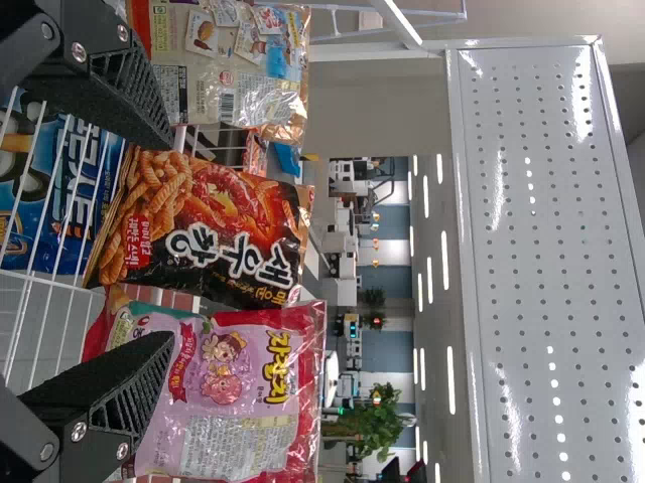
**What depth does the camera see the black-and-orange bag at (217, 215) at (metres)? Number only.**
0.370

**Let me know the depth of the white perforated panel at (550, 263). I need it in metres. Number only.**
0.411

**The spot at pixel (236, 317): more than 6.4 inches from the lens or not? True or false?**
True

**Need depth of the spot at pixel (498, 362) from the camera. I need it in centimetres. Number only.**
39.1

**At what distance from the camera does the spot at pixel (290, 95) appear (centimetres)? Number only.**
47.5

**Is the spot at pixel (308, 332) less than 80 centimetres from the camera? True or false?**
True

